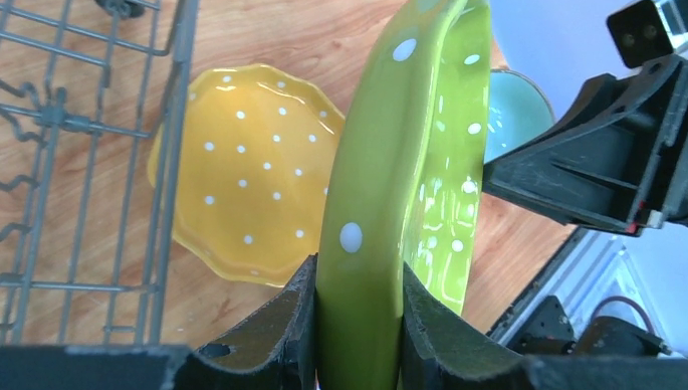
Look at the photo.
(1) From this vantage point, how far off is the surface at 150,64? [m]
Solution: approximately 0.366 m
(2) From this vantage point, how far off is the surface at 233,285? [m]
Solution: approximately 0.368 m
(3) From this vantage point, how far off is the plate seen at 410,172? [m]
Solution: approximately 0.107 m
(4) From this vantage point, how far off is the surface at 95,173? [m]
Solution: approximately 0.335 m
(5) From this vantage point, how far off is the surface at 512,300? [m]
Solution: approximately 0.536 m
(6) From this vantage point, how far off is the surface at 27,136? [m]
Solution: approximately 0.310 m
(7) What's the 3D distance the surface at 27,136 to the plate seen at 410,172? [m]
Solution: approximately 0.314 m
